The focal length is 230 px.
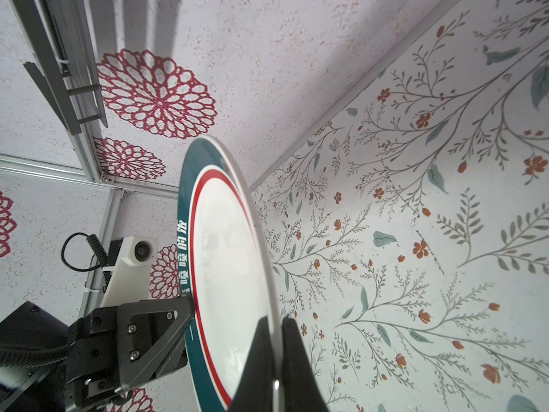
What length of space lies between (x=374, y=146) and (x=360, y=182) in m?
0.05

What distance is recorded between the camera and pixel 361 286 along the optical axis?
297mm

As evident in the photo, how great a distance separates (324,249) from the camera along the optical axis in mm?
369

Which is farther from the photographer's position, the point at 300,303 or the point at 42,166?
the point at 42,166

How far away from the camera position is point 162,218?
0.76 metres

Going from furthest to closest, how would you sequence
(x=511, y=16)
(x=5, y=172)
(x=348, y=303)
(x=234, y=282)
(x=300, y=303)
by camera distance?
(x=5, y=172) → (x=300, y=303) → (x=348, y=303) → (x=511, y=16) → (x=234, y=282)

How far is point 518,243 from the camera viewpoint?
0.17 meters

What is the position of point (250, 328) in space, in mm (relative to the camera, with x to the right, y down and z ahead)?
(-14, 69, 141)

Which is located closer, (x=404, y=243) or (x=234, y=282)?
(x=234, y=282)

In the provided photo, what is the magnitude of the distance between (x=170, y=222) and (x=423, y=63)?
29.71 inches

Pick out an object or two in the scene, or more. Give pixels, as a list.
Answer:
- plate (229, 256)

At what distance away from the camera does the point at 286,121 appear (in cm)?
48.7

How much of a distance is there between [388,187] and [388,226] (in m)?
0.04

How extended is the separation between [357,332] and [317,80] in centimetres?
36.8

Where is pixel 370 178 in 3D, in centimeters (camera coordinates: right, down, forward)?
(13.0, -3.5, 30.6)

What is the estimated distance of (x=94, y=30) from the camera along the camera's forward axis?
31.7 cm

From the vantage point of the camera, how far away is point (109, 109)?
0.45 m

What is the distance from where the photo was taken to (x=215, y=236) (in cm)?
17.4
